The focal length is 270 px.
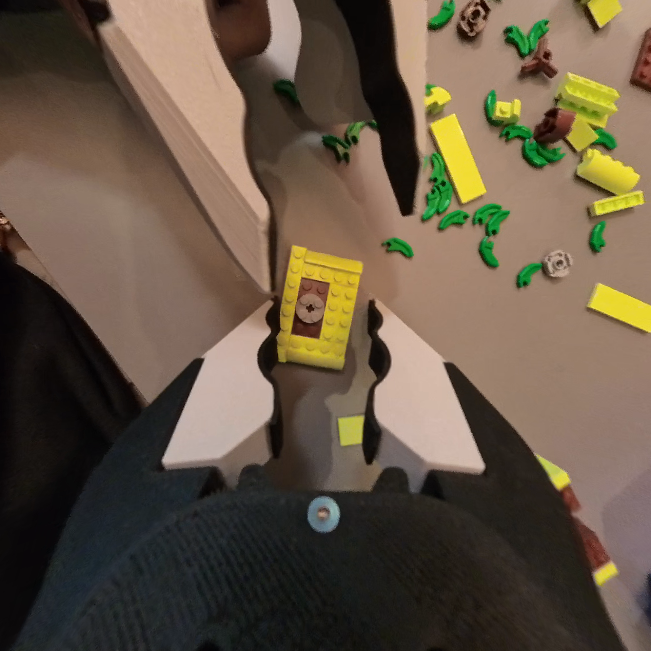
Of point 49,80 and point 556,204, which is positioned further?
point 556,204

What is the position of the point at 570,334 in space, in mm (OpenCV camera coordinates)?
(156, 6, 175)

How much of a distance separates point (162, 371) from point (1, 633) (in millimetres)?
107

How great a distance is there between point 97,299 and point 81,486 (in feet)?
0.301

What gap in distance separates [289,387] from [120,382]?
9.3 cm

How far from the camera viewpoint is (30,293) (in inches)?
5.52

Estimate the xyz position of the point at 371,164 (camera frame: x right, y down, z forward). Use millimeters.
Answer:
(27, -92, 157)

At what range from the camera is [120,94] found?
0.467ft

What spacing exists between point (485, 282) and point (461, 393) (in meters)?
0.115

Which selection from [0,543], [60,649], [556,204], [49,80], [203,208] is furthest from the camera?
[556,204]

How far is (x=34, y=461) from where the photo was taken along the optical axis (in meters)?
0.116

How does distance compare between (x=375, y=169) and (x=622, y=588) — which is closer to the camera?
(x=375, y=169)

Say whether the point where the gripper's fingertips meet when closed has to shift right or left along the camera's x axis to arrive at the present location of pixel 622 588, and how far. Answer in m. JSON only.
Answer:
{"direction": "right", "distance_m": 0.205}

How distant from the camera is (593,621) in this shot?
4.1cm

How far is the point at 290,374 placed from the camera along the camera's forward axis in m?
0.159

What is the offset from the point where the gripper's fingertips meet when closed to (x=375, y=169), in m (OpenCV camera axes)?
(0.029, -0.076, 0.005)

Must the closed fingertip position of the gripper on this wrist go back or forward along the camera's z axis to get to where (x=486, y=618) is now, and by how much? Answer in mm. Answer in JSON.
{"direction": "back", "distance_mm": 114}

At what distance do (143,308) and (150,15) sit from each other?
127 mm

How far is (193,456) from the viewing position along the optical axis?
63 millimetres

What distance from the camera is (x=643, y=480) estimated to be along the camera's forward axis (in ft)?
0.608

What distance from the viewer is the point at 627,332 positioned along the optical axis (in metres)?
0.178

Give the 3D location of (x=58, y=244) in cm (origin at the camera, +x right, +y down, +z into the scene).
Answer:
(-14.0, -4.2, 14.3)

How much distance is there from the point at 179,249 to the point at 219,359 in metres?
0.090

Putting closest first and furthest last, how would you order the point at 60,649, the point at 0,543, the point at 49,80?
the point at 60,649
the point at 0,543
the point at 49,80

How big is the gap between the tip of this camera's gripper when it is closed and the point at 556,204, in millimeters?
156

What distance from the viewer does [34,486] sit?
0.375ft

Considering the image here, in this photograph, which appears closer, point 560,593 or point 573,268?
point 560,593
